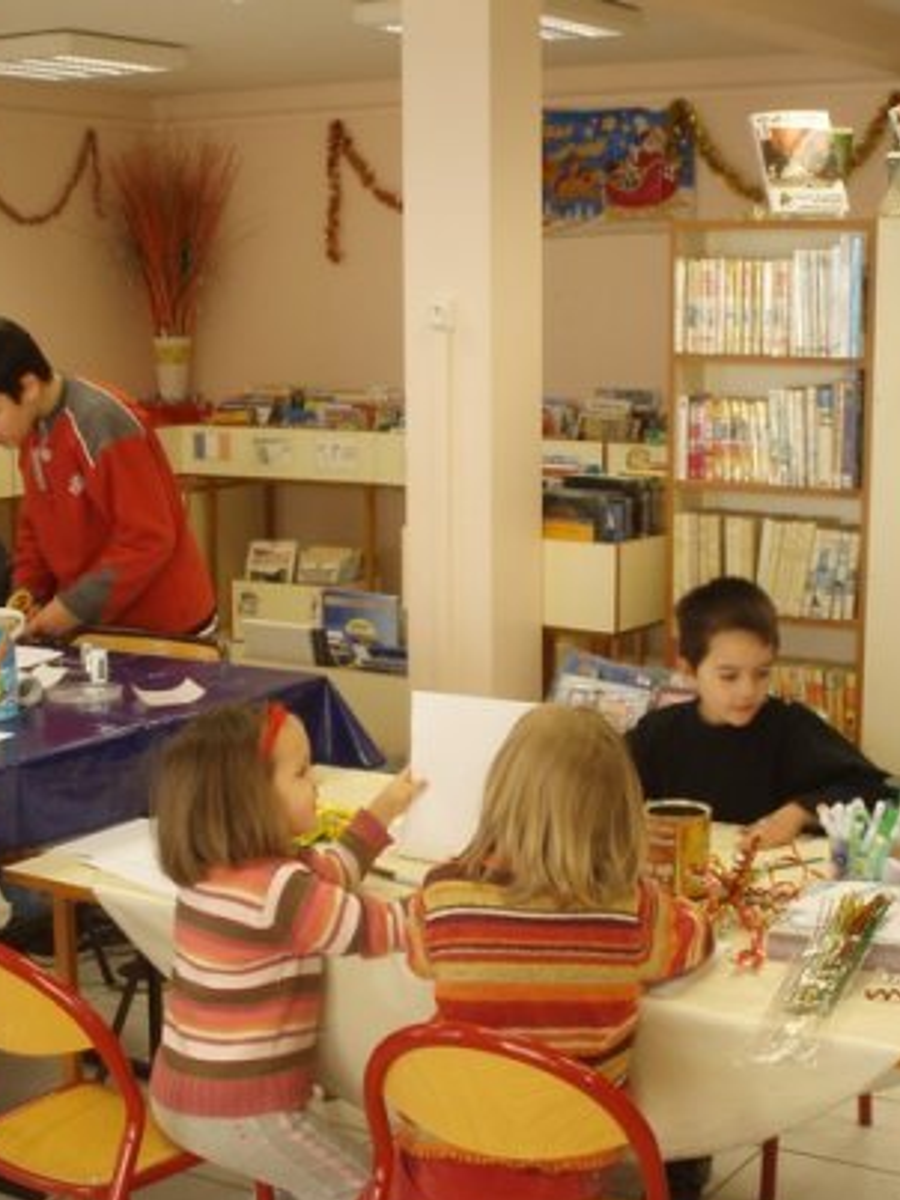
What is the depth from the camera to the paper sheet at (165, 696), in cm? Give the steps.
Edge pixels: (136, 700), (205, 688)
Actual size across the view ≈ 13.7 cm
Apparent size = √((205 - 136)² + (700 - 688)²) = 70 px
Focal length ≈ 2020 px
Depth = focal length · actual size / apparent size = 2020 · 13.7 / 70 = 395.3 cm
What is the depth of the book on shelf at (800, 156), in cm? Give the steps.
Edge pixels: (800, 109), (800, 216)
Actual size across the view ≈ 30.2 cm
Apparent size = 216 - 109 = 107 px
Depth = focal length · actual size / apparent size = 2020 · 30.2 / 107 = 570.1 cm
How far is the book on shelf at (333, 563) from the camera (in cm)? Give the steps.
Edge pixels: (297, 564), (362, 570)
Actual size across the view ≈ 29.1 cm
Apparent size = √((362 - 297)² + (570 - 564)²) = 65 px
Depth = focal length · actual size / apparent size = 2020 · 29.1 / 65 = 904.3 cm
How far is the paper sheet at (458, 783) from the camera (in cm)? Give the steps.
Edge pixels: (459, 693), (442, 861)
Actual size across the view ≈ 25.0 cm
Apparent size = √((459 - 442)² + (861 - 693)²) = 169 px
Depth = focal length · actual size / apparent size = 2020 · 25.0 / 169 = 298.8 cm
